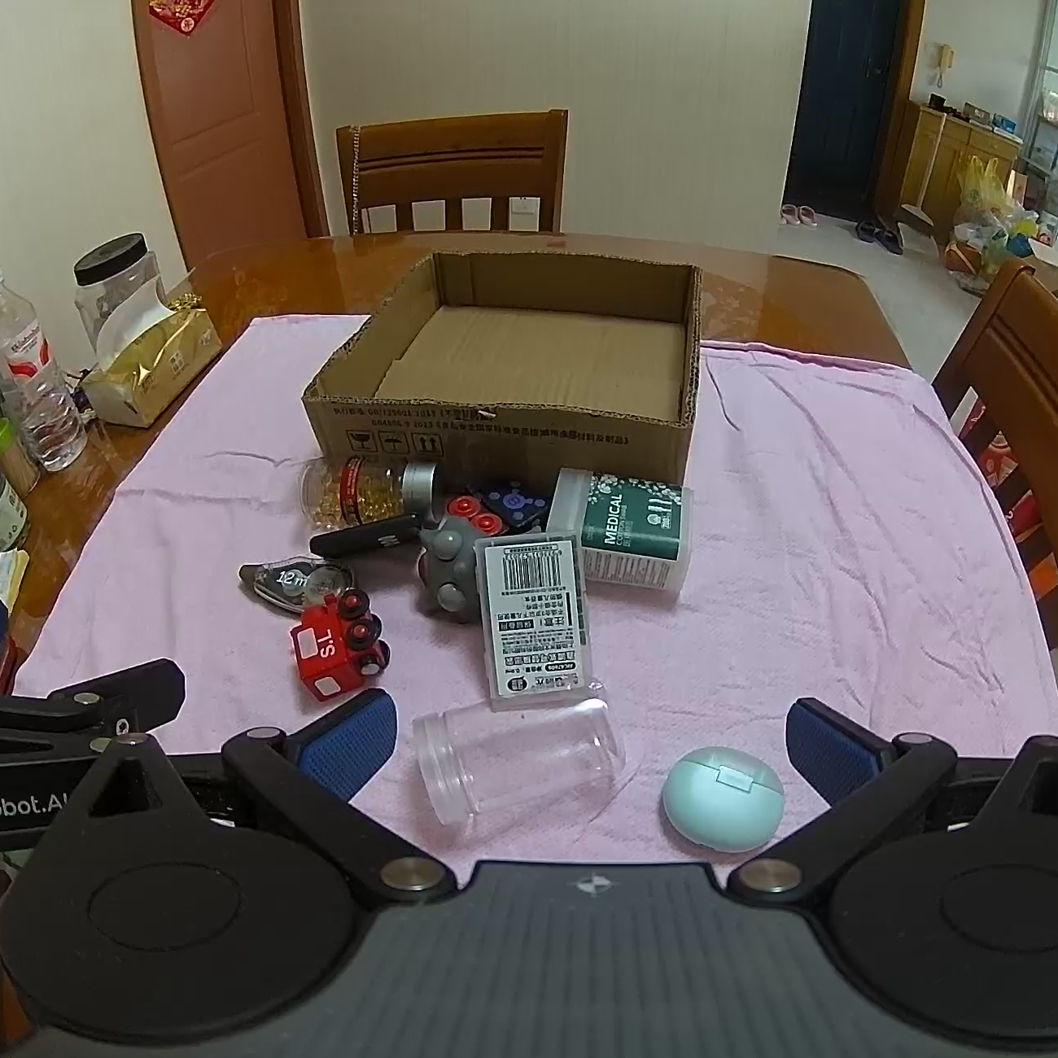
[request] Which of the two, the pink cloth located at [818, 570] or the labelled case located at [533, 623], is further from the camera?
[reply] pink cloth
[request] Now determine: the correction tape located at [293, 580] or the mint case located at [724, 798], which is farther from the camera?
[reply] correction tape
[request] How long do you think the labelled case located at [533, 623] is (meters)? Number only.
[reply] 0.084
[request] Guess how far the red train located at [338, 644] is from the lens. (in meters) Number only.
[reply] 0.297
[request] How far away does the medical tub located at [627, 530] sit from the point where this was shot (meters)? Number only.
[reply] 0.335
[request] Along the viewing direction, how far away is the capsule bottle located at [366, 489] (meters)? Number only.
[reply] 0.354
[request] Where along the depth axis is the grey toy located at [448, 570], counting from the camera (meters)? Number only.
[reply] 0.319
[request] How wide is the medical tub located at [627, 530], for grasping purposes (meters)? Number only.
[reply] 0.079
